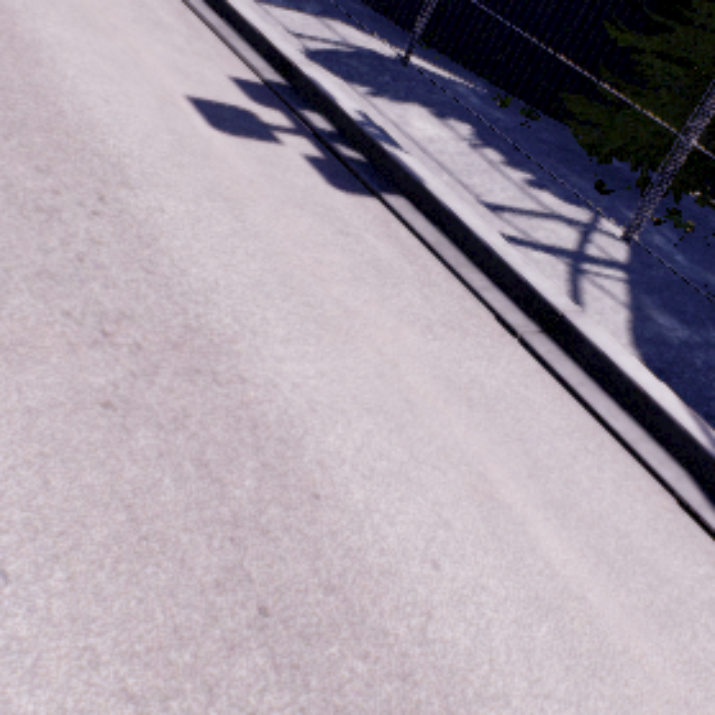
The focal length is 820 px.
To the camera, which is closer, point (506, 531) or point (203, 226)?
point (506, 531)

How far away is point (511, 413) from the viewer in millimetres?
5687

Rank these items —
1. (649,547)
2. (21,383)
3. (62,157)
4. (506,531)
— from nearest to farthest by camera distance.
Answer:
1. (21,383)
2. (506,531)
3. (649,547)
4. (62,157)

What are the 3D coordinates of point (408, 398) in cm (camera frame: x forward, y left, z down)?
(533, -35, 23)

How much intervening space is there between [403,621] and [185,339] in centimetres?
201

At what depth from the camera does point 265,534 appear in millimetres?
3969

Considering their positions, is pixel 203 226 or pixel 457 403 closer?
pixel 457 403

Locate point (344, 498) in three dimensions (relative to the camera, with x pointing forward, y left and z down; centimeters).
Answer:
(436, 4, 68)

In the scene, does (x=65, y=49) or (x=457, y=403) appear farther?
(x=65, y=49)

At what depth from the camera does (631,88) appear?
13.2m

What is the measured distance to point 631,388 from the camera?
6298 millimetres

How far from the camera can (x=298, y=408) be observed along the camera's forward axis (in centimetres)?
479

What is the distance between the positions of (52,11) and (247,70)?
2141 millimetres

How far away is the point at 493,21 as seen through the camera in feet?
48.3

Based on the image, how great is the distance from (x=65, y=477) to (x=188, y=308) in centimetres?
158

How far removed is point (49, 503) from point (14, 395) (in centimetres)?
65

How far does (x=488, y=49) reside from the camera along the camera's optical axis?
588 inches

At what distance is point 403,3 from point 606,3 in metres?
4.18

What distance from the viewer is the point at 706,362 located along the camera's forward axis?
7989 millimetres

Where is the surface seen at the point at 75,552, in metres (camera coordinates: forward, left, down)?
(3.52, 1.06, 0.72)

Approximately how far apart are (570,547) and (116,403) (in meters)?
2.57

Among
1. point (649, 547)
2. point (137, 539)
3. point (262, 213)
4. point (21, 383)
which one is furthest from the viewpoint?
point (262, 213)

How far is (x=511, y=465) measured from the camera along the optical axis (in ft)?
17.0
